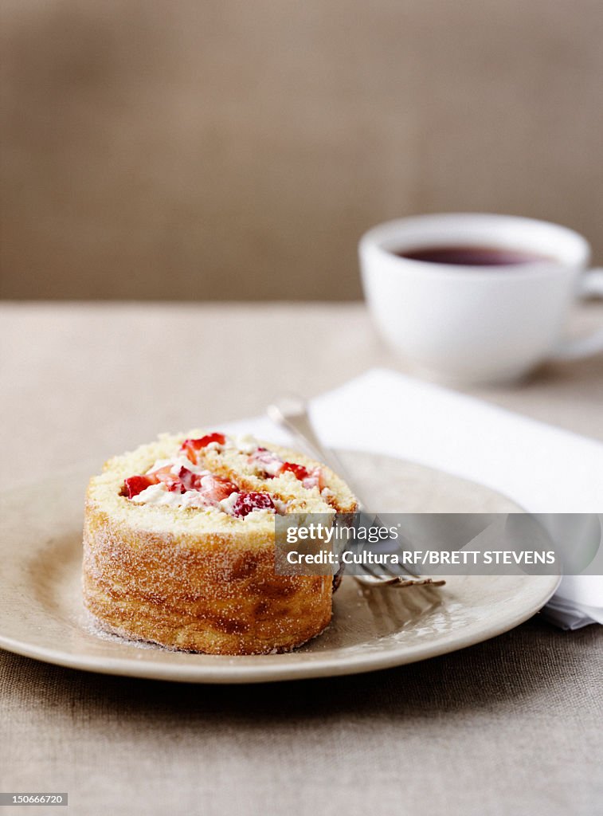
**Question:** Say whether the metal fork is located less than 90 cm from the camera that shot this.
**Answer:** Yep

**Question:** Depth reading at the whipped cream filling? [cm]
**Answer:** Approx. 44.0 cm

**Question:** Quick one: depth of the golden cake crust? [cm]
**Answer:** Approx. 41.3 cm

